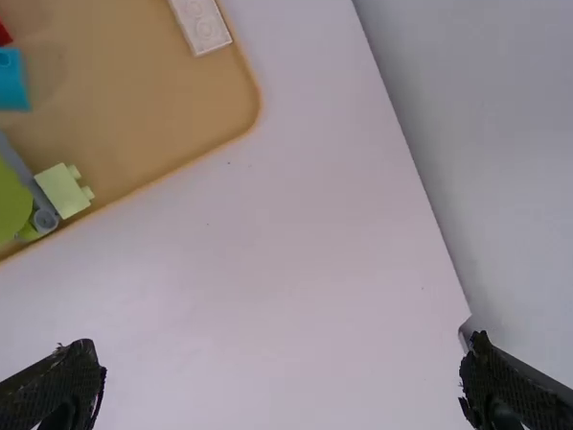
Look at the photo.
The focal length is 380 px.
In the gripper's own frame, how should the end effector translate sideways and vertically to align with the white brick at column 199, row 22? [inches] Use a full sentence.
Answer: To center the white brick at column 199, row 22 on the tool axis, the gripper moves 2.4 inches left and 3.5 inches up.
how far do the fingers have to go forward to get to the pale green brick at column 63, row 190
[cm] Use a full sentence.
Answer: Along where the gripper points, the separation between its tips and the pale green brick at column 63, row 190 is 15.5 centimetres.
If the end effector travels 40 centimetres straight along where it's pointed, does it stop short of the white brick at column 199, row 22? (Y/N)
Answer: N.
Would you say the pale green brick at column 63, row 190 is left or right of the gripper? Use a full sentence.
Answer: The side of the gripper that the pale green brick at column 63, row 190 is on is the left.
